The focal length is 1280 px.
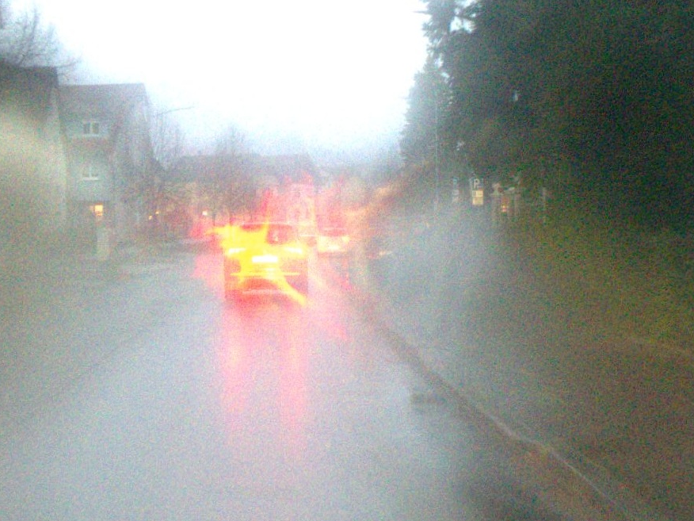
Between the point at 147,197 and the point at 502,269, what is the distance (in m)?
48.1

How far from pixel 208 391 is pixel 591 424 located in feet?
12.1

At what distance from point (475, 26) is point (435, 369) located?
600 centimetres

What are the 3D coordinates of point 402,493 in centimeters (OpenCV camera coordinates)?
(32, 129, 755)

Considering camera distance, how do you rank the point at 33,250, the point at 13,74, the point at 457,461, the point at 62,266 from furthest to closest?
the point at 33,250 → the point at 62,266 → the point at 13,74 → the point at 457,461

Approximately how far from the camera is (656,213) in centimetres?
1544

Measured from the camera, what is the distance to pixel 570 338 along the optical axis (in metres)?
16.2

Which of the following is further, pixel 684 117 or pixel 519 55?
pixel 519 55

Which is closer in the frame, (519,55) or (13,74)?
(519,55)

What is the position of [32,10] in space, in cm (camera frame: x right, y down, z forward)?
(-768, -582, 3062)

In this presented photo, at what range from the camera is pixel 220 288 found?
86.9 ft

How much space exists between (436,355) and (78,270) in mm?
30777

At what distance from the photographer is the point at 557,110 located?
596 inches

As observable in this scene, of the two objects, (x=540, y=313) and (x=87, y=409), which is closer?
(x=87, y=409)

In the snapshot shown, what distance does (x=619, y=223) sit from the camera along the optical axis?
1596 cm

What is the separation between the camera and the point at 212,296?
2638 cm

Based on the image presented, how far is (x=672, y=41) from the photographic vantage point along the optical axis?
9923 mm

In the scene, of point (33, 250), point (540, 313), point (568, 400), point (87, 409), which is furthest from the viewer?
point (33, 250)

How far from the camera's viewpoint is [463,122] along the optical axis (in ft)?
63.4

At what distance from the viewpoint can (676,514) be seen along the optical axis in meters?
6.70

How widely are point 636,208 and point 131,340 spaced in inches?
269

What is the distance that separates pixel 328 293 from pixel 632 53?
46.3 feet

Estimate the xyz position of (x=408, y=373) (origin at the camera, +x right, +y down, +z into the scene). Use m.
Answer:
(0.65, 1.15, 13.85)
